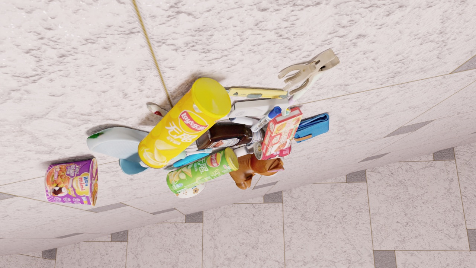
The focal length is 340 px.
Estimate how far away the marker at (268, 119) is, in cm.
72.1
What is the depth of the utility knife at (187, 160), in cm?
100.9
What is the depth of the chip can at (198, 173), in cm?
101.3
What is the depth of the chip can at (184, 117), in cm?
59.9
